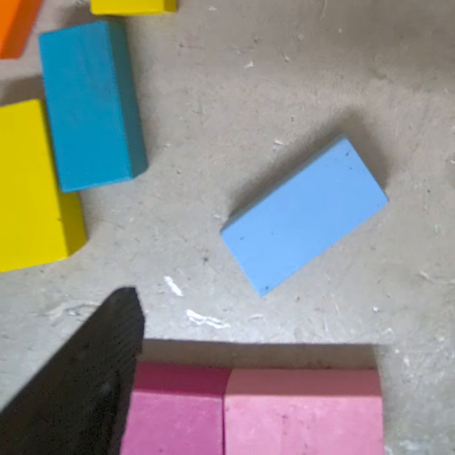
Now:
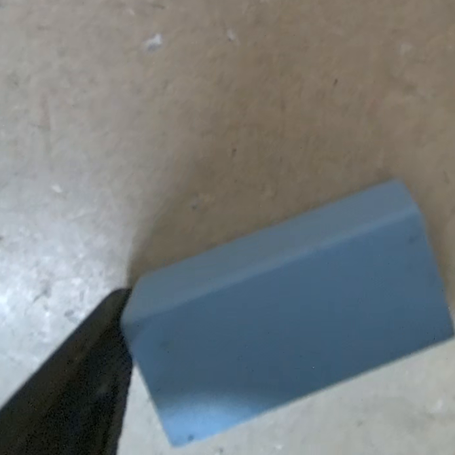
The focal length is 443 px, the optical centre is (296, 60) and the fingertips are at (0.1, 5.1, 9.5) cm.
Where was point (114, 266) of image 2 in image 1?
[234, 184]
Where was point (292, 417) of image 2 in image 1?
[336, 276]
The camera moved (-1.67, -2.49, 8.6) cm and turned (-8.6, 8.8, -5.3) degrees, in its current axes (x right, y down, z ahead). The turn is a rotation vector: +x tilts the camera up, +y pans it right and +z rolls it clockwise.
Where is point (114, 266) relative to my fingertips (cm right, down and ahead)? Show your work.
In image 1: (234, 184)
Lens distortion: small
Corrected for the turn = (234, 184) rotated by (8.6, -8.8, 5.3) degrees = (157, 108)
Parallax in y = 108 - 266 = -158 px
Pixels from centre = 108 - 60 = 48 px
Depth = (focal length * move down - pixels from centre * move ahead) / parallax = (443 * (-2.49) - 48 * 8.6) / (-158) = (-1103.07 - 412.8) / (-158) = -1515.87 / (-158) = 9.6 cm
Right of the camera ~ -3.9 cm
Down from the camera ~ 4.1 cm
From the fingertips = (right, down, depth) - fingertips = (-3.9, 4.1, 9.6) - (0.1, 5.1, 9.5) = (-4.0, -1.0, 0.1) cm
Between the fingers? maybe
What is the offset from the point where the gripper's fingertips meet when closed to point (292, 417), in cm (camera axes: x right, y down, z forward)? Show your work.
In image 1: (336, 276)
Lens distortion: small
Corrected for the turn = (336, 276) rotated by (8.6, -8.8, 5.3) degrees = (251, 198)
Parallax in y = 198 - 417 = -219 px
Pixels from centre = 198 - 60 = 138 px
Depth = (focal length * move down - pixels from centre * move ahead) / parallax = (443 * (-2.49) - 138 * 8.6) / (-219) = (-1103.07 - 1186.8) / (-219) = -2289.87 / (-219) = 10.5 cm
Right of the camera ~ -0.1 cm
Down from the camera ~ 7.9 cm
From the fingertips = (right, down, depth) - fingertips = (-0.1, 7.9, 10.5) - (0.1, 5.1, 9.5) = (-0.2, 2.8, 1.0) cm
Between the fingers? no
